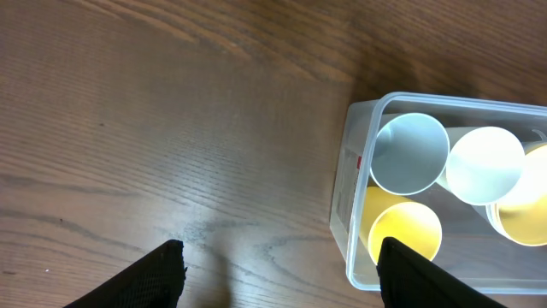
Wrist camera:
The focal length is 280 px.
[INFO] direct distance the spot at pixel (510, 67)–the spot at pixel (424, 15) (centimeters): 13.2
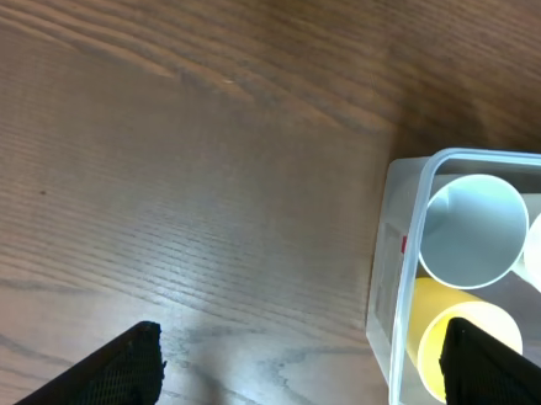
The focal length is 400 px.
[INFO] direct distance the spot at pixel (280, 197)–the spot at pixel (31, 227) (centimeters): 19.7
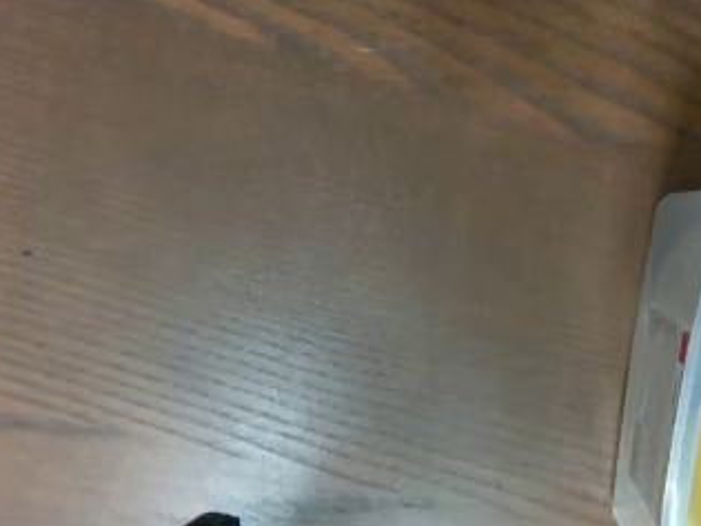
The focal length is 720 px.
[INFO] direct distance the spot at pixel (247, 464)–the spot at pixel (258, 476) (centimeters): 0.7
